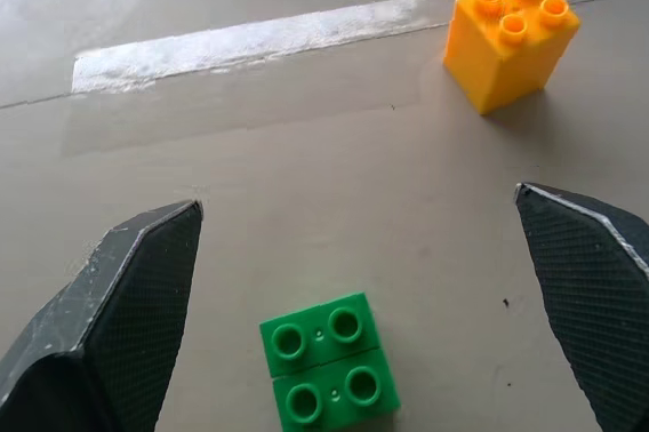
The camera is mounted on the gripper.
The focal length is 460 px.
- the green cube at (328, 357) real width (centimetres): 3.2
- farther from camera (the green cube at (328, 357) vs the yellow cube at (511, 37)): yellow cube
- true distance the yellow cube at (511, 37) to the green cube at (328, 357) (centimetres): 11.8
